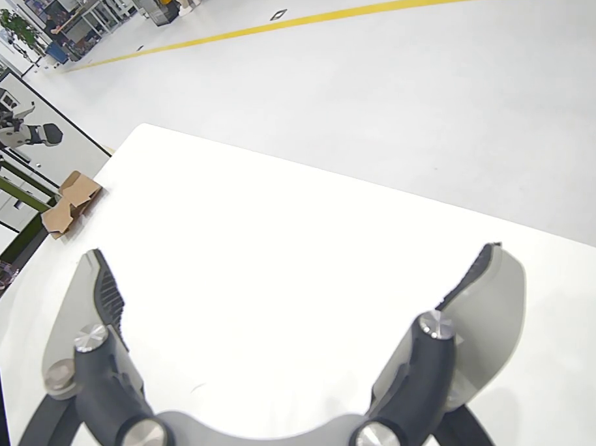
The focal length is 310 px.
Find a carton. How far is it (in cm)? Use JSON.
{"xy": [77, 190], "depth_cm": 70.4}
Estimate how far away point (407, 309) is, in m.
0.274
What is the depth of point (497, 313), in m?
0.076
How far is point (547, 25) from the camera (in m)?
1.136
